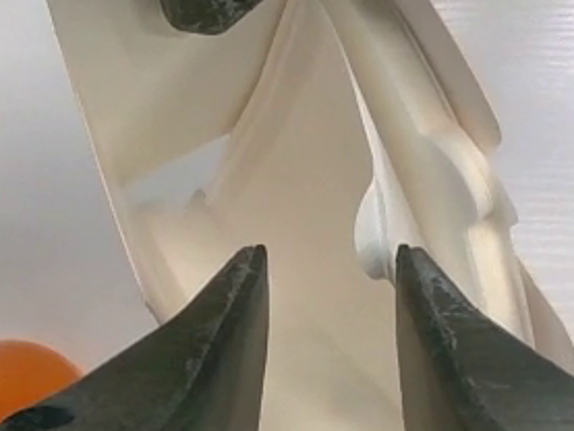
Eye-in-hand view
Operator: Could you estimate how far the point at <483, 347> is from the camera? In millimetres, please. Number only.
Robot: 96
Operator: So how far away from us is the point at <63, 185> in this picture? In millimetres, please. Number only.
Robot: 394
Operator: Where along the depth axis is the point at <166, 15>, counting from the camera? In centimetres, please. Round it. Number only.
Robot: 14
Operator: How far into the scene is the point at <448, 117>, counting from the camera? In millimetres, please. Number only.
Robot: 147
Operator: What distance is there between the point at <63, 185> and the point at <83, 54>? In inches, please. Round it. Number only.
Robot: 10
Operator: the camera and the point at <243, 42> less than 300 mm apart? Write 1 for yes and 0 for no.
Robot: 1
